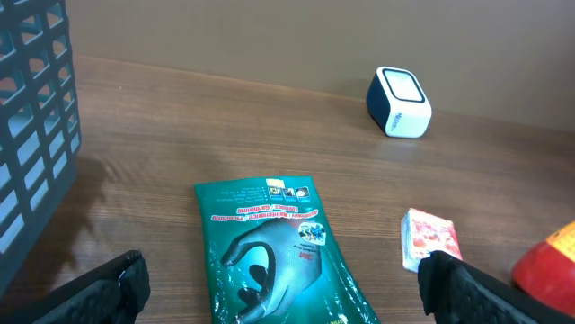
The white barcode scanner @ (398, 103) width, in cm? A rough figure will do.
12 cm
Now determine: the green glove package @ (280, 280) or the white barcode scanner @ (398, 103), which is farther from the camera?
The white barcode scanner
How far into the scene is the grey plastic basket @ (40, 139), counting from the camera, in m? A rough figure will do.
0.21 m
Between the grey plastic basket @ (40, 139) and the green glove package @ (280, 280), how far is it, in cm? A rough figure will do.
21 cm
